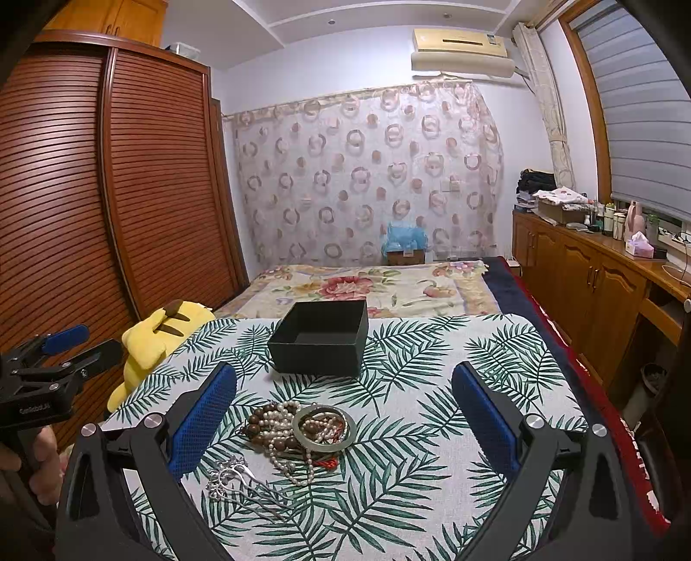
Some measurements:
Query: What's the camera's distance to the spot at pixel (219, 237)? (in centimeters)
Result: ~136 centimetres.
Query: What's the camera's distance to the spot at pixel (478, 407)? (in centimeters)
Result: ~8 centimetres.
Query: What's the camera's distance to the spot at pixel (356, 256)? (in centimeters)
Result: ~232 centimetres.
